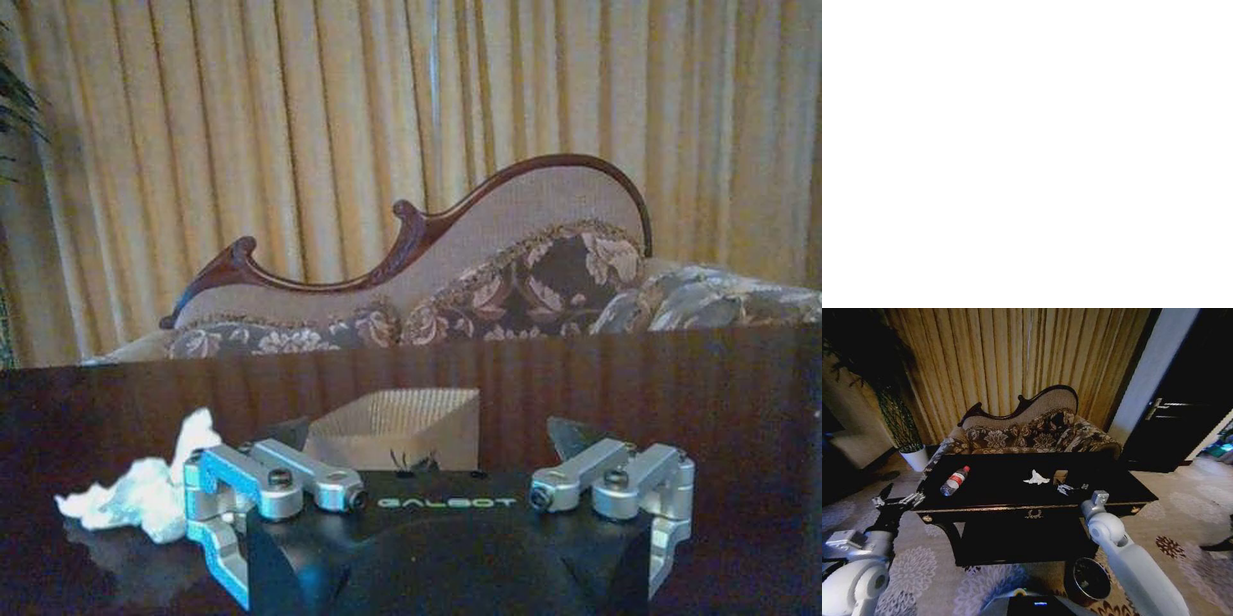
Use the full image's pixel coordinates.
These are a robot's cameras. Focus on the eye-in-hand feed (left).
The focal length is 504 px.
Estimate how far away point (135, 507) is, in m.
0.249
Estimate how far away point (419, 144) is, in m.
2.116
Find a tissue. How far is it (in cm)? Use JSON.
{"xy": [142, 493], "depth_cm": 24.7}
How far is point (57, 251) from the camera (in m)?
2.298
